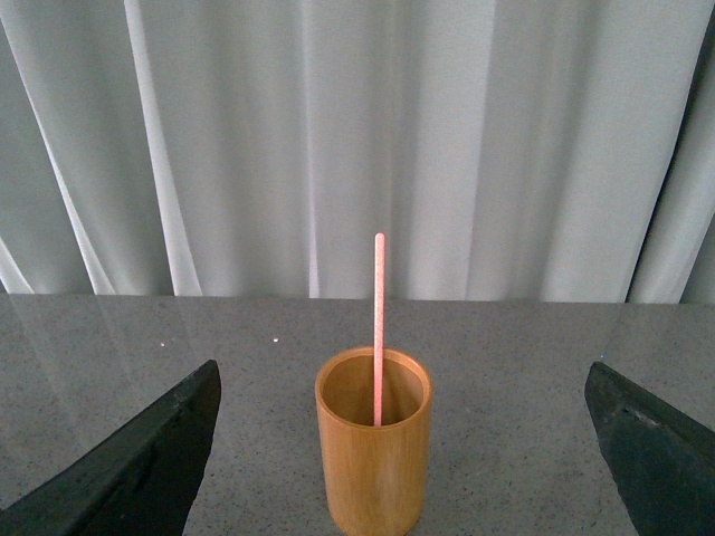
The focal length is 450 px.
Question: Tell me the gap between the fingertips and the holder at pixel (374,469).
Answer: I'd put it at 22.8 centimetres.

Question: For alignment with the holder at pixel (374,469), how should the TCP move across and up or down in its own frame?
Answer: You'd move 0.3 centimetres to the right and 19.5 centimetres down.

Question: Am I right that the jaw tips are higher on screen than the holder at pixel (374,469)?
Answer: Yes.

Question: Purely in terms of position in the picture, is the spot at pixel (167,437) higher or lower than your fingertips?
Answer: The spot at pixel (167,437) is lower in the picture.

